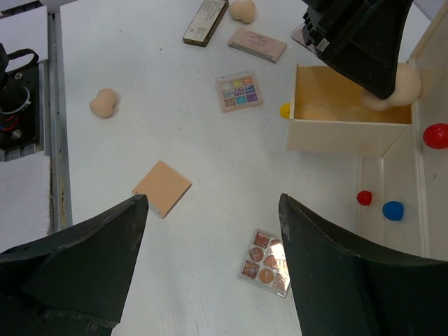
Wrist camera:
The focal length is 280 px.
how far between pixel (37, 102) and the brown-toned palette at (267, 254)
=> 51.8 cm
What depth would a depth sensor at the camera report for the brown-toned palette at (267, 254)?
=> 37.0 cm
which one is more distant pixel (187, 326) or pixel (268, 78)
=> pixel (268, 78)
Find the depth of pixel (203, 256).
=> 38.3 cm
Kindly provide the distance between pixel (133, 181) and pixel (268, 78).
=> 29.5 cm
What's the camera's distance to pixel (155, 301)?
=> 36.7 cm
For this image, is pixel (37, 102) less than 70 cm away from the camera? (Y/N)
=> Y
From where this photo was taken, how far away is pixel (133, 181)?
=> 44.3 cm
